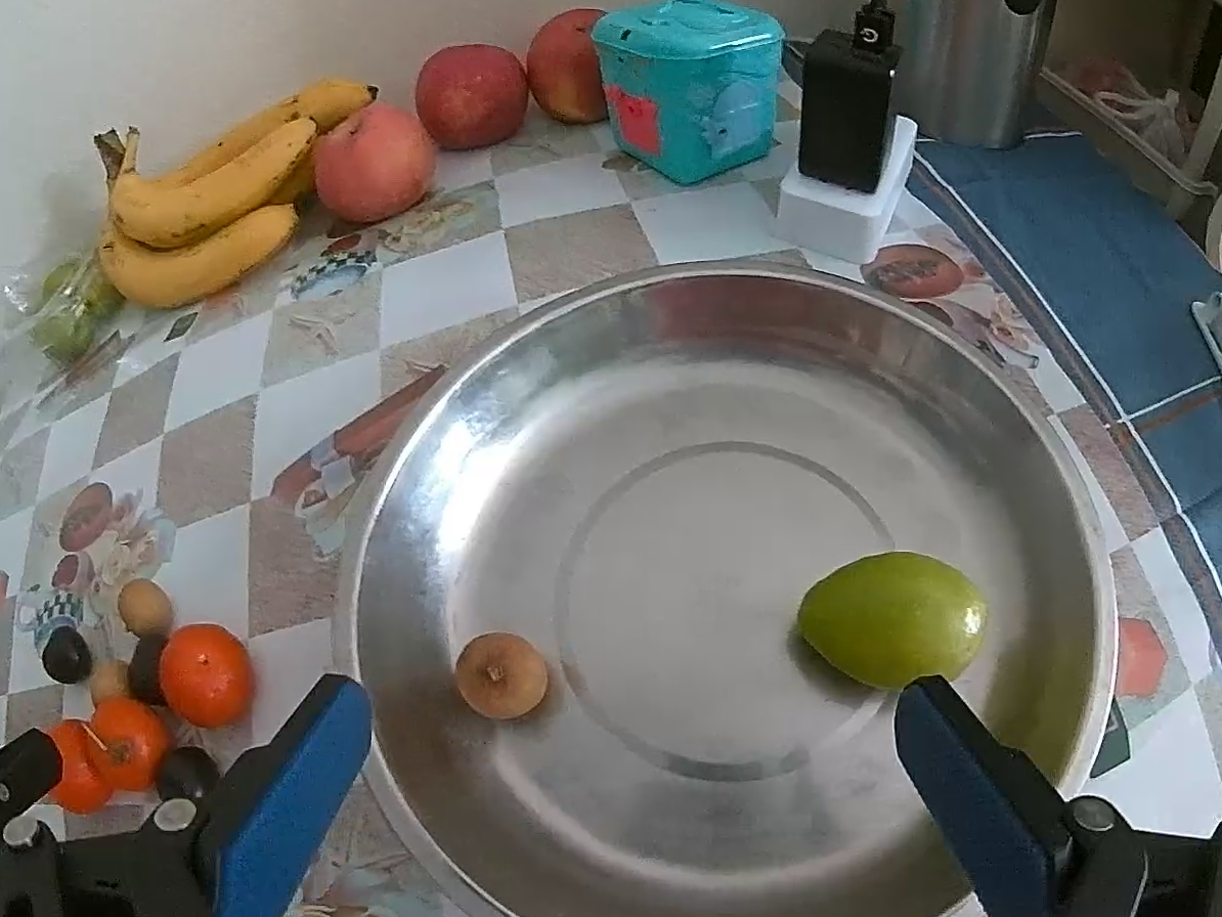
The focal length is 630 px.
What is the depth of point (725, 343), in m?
0.229
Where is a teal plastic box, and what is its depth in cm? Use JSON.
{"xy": [690, 86], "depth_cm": 24.7}
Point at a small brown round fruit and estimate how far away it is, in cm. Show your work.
Pixel: (500, 674)
Edges: (468, 642), (536, 710)
Size in pixels = √((536 − 468)² + (710 − 642)²) = 96 px
Physical size ≈ 2.7 cm
Depth = focal length × physical size ÷ size in pixels = 630 × 2.7 ÷ 96 = 17.7 cm
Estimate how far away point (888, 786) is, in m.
0.159
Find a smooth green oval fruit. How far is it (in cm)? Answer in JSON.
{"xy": [892, 618], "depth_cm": 15.3}
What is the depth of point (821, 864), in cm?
15.1
